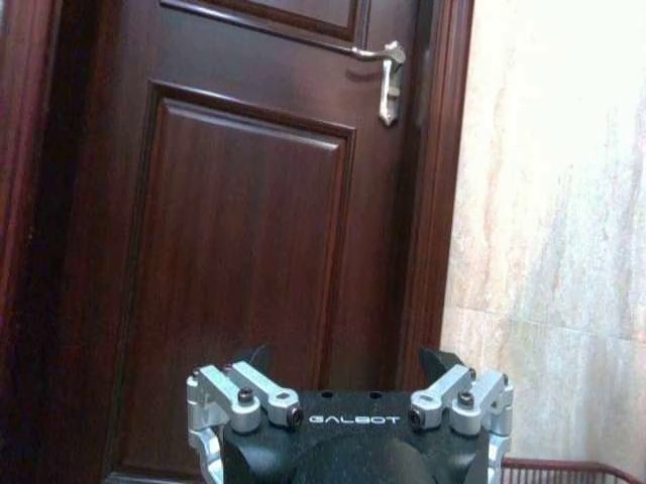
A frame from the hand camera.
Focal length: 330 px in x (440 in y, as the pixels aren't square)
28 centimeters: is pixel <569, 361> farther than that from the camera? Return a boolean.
True
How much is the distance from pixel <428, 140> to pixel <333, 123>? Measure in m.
0.211 meters
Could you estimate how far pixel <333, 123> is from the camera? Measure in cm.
73.7 centimeters
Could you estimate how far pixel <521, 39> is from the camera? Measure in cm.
69.0 centimeters
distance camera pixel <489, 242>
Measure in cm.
66.9 centimeters
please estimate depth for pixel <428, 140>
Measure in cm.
65.0 centimeters
